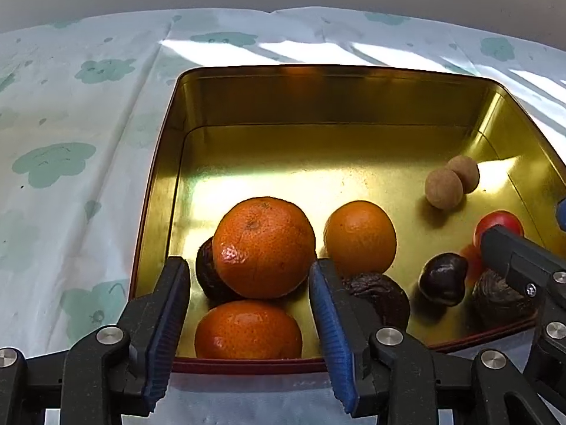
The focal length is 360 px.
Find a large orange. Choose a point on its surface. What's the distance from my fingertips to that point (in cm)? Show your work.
Where the fingertips would meet: at (247, 265), depth ≈ 13.1 cm
Large orange: at (263, 242), depth ≈ 13.2 cm
Ahead = object depth - fingertip depth = 13.2 - 13.1 = 0.1 cm
Right of the fingertips ≈ 0.6 cm
Down from the fingertips ≈ -0.8 cm
Distance = sqrt(ahead^2 + right^2 + down^2) = sqrt(0.1^2 + 0.6^2 + (-0.8)^2) = 1.0 cm
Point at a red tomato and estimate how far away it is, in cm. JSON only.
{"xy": [492, 216], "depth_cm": 16.8}
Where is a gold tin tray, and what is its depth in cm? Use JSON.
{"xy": [319, 138], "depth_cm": 24.6}
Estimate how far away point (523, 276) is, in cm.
9.6
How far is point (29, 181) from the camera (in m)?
0.22
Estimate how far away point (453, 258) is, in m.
0.15
